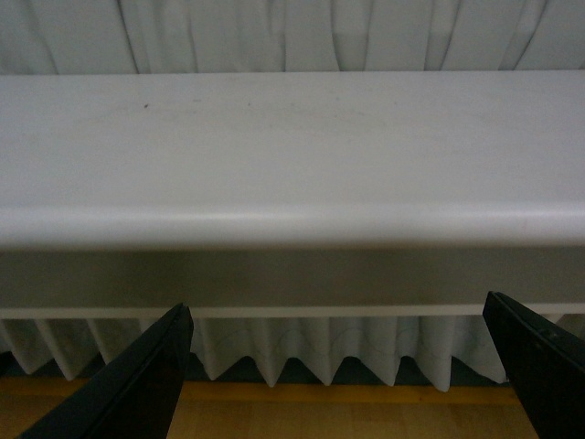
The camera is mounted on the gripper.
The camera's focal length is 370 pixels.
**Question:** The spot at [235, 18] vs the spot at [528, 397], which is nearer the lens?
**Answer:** The spot at [528, 397].

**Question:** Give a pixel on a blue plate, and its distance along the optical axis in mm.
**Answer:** Not visible.

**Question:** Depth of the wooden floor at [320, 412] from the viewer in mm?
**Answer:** 837 mm.

